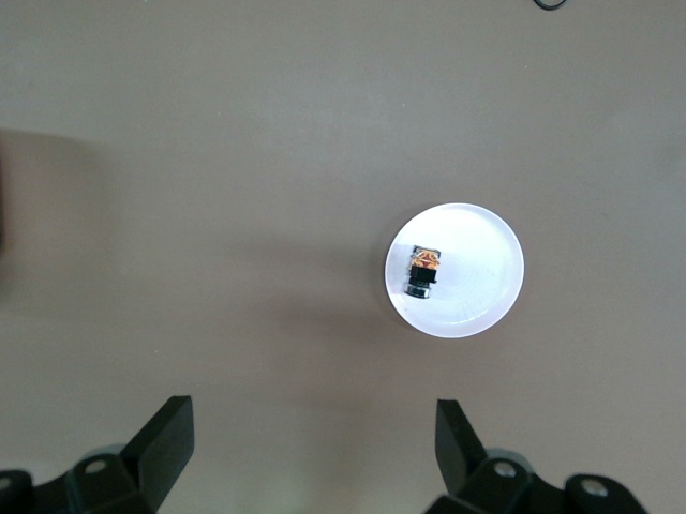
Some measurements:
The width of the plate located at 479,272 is 18.6 cm.
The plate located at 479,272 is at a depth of 56.6 cm.
